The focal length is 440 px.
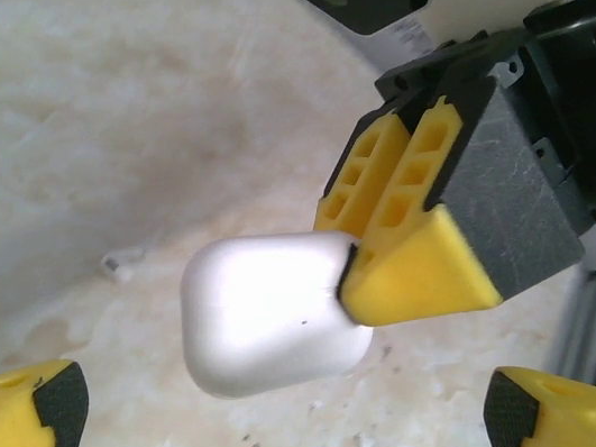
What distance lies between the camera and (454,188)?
10.9 centimetres

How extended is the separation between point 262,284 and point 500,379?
0.057 metres

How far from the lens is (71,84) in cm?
37.5

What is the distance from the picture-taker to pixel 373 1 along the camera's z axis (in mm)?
141

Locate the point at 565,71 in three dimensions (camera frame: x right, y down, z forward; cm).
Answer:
(7.6, -4.3, 12.7)

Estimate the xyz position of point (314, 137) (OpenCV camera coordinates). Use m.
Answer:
(0.019, -0.096, 0.498)

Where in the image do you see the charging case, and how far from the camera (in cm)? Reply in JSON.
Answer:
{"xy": [267, 311], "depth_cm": 11.3}

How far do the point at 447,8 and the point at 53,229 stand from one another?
26.8 centimetres

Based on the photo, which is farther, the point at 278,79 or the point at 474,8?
the point at 278,79

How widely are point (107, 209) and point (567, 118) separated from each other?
0.950ft

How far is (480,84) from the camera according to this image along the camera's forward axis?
0.382 feet

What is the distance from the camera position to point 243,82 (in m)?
0.498

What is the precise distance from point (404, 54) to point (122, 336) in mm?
635

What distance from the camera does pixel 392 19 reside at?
0.476 ft

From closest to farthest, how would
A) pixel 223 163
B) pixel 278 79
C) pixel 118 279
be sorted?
pixel 118 279
pixel 223 163
pixel 278 79

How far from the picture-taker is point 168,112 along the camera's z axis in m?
0.411

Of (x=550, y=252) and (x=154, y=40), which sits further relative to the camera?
(x=154, y=40)

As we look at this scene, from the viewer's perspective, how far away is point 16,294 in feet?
0.836
